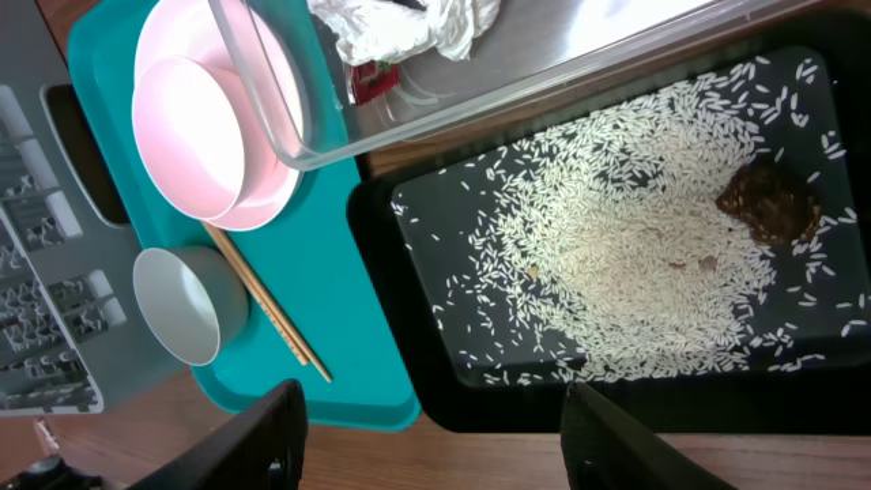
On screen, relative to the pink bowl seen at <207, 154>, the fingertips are lower.
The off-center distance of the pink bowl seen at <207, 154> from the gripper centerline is 7.8 inches to the left.
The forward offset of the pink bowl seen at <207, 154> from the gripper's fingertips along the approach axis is 12.1 inches.
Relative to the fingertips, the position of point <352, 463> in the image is lower.
